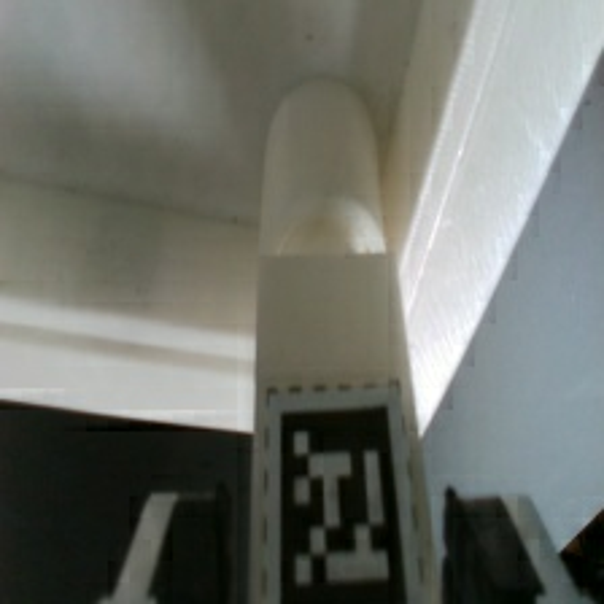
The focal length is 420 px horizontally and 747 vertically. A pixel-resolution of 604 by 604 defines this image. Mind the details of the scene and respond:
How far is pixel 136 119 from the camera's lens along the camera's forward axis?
124 mm

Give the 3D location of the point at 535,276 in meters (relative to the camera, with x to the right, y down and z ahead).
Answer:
(0.085, -0.004, 0.159)

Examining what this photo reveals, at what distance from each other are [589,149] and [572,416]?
0.099 m

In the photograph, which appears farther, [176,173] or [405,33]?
[176,173]

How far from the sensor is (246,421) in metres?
0.148

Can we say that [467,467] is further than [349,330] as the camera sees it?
Yes

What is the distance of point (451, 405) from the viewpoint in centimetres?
20.0

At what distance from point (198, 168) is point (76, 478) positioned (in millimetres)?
155

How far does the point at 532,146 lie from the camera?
9.5 centimetres

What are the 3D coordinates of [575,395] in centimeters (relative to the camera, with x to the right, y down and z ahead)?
(12.3, 2.5, 19.5)

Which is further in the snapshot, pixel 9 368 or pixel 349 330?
pixel 9 368

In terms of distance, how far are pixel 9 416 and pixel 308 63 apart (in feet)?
0.587

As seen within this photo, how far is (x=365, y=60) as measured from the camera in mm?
115

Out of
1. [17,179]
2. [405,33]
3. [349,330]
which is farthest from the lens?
[17,179]

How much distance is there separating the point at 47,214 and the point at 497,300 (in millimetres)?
157

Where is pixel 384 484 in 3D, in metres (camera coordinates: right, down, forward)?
(0.012, 0.017, 0.068)

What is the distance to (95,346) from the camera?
12.8 cm

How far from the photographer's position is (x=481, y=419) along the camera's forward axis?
20.4cm

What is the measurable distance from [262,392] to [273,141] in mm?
55

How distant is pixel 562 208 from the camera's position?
144 millimetres

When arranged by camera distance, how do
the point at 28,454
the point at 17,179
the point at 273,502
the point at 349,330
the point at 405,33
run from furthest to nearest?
the point at 28,454, the point at 17,179, the point at 405,33, the point at 349,330, the point at 273,502

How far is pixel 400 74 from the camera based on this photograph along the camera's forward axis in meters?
0.117
